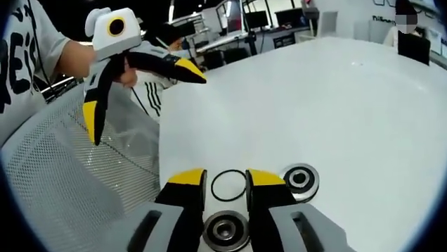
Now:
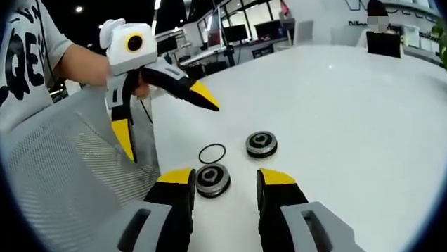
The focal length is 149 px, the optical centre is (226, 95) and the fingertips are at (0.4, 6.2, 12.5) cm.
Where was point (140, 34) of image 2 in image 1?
[121, 17]
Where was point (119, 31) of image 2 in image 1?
[101, 17]
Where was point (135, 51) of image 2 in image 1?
[117, 35]
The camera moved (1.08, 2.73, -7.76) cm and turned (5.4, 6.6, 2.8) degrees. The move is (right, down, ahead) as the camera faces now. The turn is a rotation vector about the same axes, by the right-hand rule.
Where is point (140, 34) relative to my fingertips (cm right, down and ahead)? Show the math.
Match in image 1: (121, 17)
Lens distortion: too large to triangulate
Depth by eye ~ 17.2 cm
Right of the camera ~ -12.1 cm
Down from the camera ~ -8.7 cm
From the fingertips = (right, down, depth) - fingertips = (-12.1, -8.7, 17.2) - (0.4, 6.2, 12.5) = (-12.5, -14.9, 4.7) cm
If I closed now, would that point be between the fingertips? no
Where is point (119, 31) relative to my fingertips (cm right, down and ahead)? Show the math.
Match in image 1: (101, 17)
Lens distortion: too large to triangulate
Depth by eye ~ 15.2 cm
Right of the camera ~ -14.7 cm
Down from the camera ~ -8.9 cm
From the fingertips = (right, down, depth) - fingertips = (-14.7, -8.9, 15.2) - (0.4, 6.2, 12.5) = (-15.1, -15.1, 2.7) cm
If I closed now, would that point be between the fingertips? no
